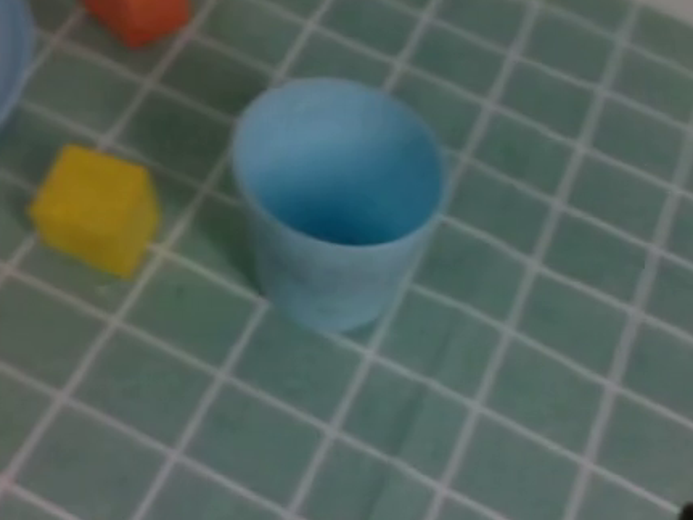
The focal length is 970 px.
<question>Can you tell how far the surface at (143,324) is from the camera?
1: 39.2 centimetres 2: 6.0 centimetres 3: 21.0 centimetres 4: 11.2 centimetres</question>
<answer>1</answer>
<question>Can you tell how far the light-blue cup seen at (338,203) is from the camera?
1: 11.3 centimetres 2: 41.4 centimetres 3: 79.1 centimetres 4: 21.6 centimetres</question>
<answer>2</answer>
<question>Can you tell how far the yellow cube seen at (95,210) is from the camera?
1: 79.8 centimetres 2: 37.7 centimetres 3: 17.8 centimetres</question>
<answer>2</answer>
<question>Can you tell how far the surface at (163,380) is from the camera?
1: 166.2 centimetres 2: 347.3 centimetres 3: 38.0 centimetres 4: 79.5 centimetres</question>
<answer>3</answer>
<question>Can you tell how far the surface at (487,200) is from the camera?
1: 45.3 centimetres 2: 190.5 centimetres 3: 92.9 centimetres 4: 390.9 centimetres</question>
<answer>1</answer>
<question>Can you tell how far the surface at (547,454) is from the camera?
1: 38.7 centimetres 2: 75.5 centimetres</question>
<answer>1</answer>
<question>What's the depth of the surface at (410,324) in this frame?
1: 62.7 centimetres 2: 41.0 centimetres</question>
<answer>2</answer>
